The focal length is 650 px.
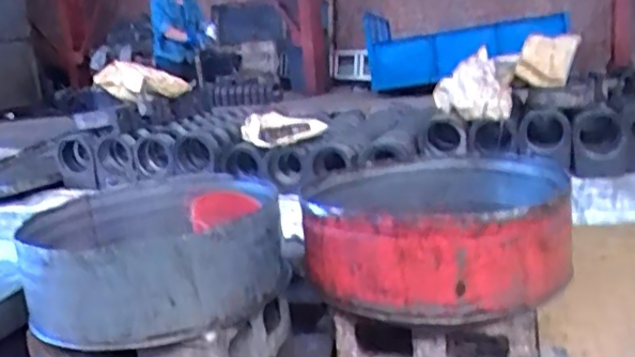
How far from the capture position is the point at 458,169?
1629mm

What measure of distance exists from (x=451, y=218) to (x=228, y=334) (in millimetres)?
493

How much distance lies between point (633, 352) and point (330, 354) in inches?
24.24

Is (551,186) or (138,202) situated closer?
(551,186)

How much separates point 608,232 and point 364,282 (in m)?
1.205

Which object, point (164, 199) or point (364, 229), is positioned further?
point (164, 199)

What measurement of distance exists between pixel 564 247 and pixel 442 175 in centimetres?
56.9

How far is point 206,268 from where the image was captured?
125.3 centimetres

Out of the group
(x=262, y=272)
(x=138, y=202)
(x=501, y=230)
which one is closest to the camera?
(x=501, y=230)

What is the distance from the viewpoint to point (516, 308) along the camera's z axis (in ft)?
3.797

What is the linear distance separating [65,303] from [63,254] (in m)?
0.090

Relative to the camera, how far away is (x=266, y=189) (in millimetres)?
1627

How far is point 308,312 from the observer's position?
1.680m

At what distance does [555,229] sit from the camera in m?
1.114

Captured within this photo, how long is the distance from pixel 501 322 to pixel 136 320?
657mm

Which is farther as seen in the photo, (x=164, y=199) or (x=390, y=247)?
(x=164, y=199)

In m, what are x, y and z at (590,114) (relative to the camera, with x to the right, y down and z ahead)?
(1.089, -0.254, 2.584)

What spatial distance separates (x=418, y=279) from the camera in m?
1.161

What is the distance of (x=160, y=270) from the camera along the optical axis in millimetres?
1214

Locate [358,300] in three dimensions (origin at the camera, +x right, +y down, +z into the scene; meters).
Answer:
(0.077, 0.230, 1.218)

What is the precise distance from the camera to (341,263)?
1222 mm

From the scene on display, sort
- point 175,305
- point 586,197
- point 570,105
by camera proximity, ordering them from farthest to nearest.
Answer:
point 570,105 → point 586,197 → point 175,305

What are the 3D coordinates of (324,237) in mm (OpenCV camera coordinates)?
(13, 115, 1256)
